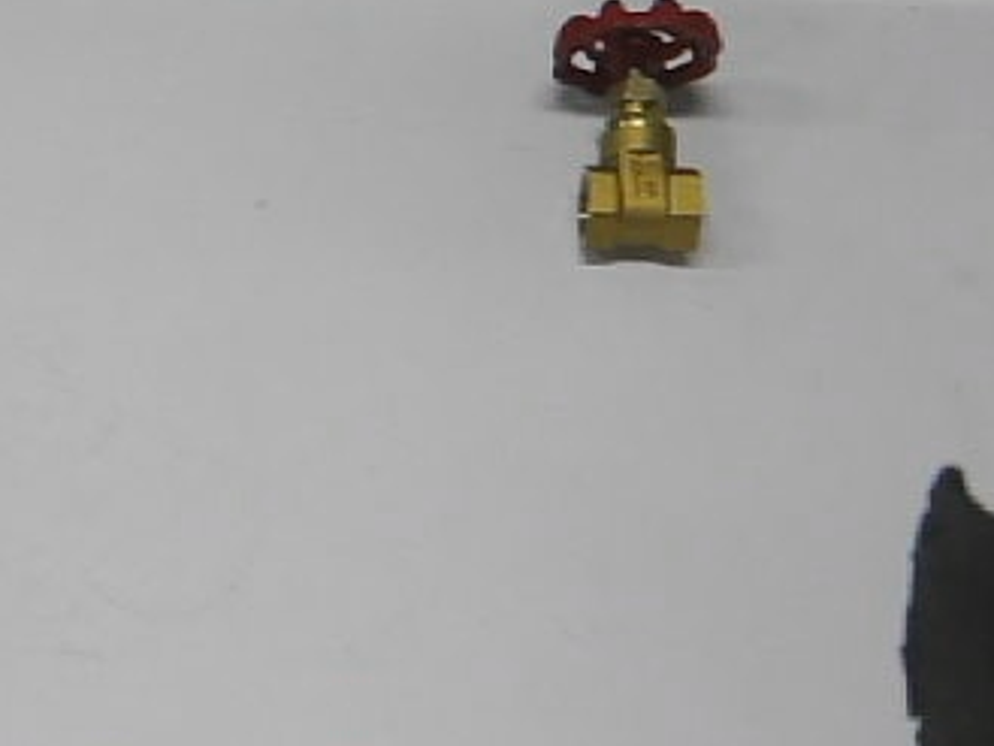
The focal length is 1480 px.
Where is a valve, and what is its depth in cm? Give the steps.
Location: (639, 206)
Edge pixels: (637, 13), (637, 252)
Apparent size = 252 − 13 = 239 px
Actual size ≈ 7.0 cm
Depth = focal length × actual size ÷ apparent size = 1480 × 7.0 ÷ 239 = 43.3 cm
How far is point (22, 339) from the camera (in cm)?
42.6
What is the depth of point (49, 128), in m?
0.468
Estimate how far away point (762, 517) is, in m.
0.399
